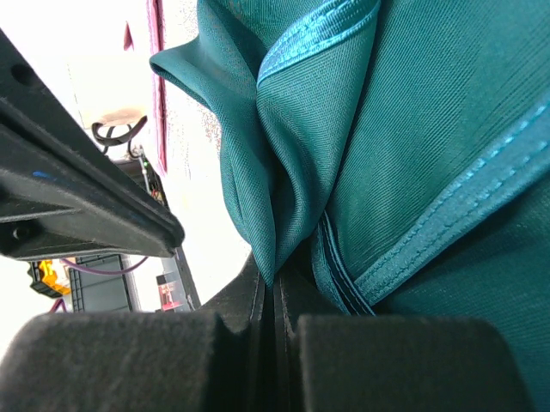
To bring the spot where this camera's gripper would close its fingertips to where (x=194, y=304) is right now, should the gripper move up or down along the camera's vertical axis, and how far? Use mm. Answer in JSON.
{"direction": "down", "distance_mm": 112}

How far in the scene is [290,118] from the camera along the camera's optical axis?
0.316 ft

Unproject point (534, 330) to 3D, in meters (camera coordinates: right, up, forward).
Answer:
(0.047, -0.022, 0.061)

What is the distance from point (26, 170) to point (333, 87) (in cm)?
10.1

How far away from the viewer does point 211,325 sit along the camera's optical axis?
0.113 feet

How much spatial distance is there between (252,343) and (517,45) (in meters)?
0.061

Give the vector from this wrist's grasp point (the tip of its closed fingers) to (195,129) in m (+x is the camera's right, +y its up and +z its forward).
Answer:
(-0.060, 0.082, 0.112)

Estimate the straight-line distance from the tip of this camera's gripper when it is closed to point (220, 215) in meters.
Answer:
0.109

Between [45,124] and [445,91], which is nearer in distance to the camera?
[445,91]

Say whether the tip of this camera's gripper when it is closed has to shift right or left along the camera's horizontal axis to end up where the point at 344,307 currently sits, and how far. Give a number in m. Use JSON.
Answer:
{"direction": "right", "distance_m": 0.021}

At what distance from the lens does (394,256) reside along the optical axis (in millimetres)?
81

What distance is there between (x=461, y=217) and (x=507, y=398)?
3.9 cm

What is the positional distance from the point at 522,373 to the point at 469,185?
1.52 inches

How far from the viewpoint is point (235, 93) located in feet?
0.348

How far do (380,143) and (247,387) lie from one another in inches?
2.45

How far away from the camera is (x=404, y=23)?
68 mm

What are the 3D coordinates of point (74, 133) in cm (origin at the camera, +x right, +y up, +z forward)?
(-7.3, 2.8, 12.1)

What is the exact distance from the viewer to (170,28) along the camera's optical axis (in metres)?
0.259

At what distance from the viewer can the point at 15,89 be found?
11.4 cm

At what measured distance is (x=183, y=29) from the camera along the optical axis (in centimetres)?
22.7

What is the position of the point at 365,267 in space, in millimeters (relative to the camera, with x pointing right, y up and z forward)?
(25, -16, 94)

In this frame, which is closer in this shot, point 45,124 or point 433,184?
point 433,184

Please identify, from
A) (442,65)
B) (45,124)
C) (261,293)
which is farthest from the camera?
(45,124)

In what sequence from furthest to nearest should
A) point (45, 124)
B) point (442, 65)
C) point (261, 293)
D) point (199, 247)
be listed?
1. point (199, 247)
2. point (45, 124)
3. point (261, 293)
4. point (442, 65)

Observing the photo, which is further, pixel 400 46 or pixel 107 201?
pixel 107 201

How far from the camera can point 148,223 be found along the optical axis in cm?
12.1

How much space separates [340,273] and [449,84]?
2.31 inches
